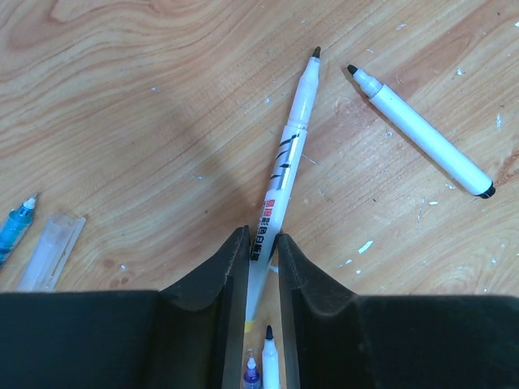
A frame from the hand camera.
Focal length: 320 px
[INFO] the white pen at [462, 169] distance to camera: 13.8 cm
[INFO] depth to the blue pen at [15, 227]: 14.1 cm
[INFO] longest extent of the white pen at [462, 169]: 8.6 cm
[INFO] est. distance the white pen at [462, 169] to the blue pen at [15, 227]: 20.1 cm
